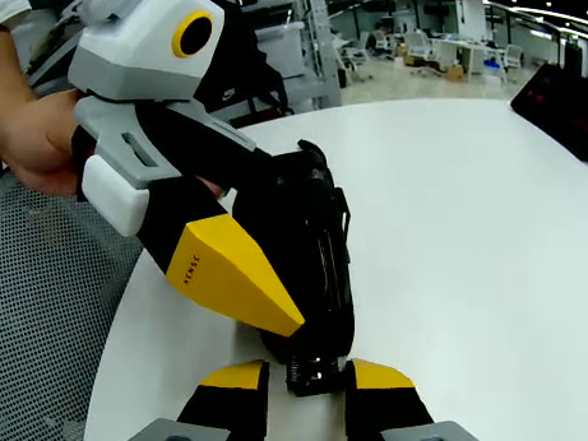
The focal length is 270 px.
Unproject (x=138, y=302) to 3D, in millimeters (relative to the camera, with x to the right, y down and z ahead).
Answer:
(-133, 68, 195)

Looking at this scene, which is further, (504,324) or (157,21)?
(504,324)

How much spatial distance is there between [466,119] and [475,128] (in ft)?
0.135

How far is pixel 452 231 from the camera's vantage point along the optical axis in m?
0.184

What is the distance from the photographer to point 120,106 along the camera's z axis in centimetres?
9.9

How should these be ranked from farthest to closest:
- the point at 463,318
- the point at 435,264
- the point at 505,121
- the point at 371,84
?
the point at 371,84 → the point at 505,121 → the point at 435,264 → the point at 463,318

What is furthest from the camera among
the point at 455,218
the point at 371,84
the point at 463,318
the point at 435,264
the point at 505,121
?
the point at 371,84

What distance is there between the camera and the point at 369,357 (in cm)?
12.9

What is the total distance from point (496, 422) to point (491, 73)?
5.059m

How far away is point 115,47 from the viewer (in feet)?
0.251

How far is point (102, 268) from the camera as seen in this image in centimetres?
21.8

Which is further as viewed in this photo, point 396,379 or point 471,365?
point 471,365

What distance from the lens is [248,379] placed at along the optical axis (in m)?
0.087

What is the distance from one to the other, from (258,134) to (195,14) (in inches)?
14.15

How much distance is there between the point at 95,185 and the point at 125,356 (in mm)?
144

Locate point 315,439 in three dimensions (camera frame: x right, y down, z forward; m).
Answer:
(0.009, 0.106, 0.099)

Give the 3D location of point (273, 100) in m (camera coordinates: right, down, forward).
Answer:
(-0.079, -0.445, 0.926)

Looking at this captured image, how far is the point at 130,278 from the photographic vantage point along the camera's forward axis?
0.221 metres

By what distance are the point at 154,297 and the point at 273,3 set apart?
236.5cm

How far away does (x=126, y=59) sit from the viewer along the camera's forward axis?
81 millimetres

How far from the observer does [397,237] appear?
0.631ft

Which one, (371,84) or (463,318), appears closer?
(463,318)

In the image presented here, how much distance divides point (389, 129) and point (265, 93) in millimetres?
693
